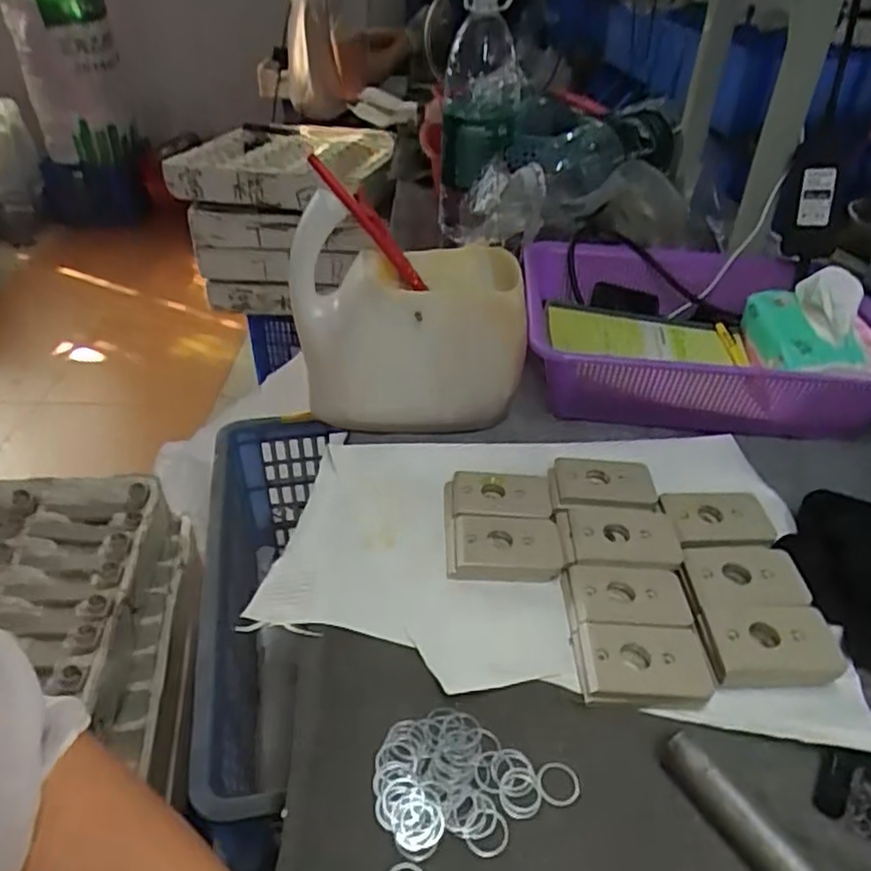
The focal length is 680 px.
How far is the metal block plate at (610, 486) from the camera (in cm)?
54.8
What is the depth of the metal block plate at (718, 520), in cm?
52.1
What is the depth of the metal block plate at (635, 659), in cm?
43.4
